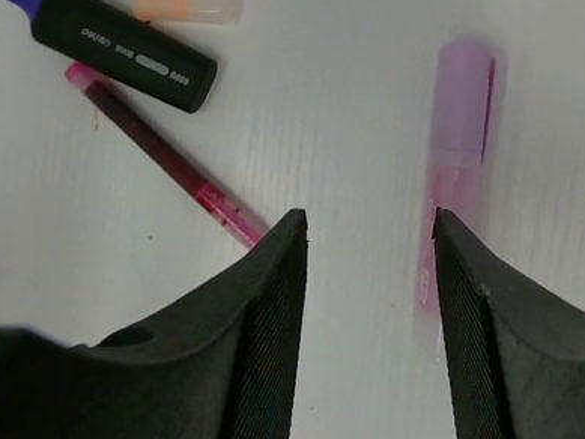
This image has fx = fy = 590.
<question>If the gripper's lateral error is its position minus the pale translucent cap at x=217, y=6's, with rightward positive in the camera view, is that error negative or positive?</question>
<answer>Positive</answer>
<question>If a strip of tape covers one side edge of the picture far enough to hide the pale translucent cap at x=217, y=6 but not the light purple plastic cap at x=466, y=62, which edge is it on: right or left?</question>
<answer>Left</answer>
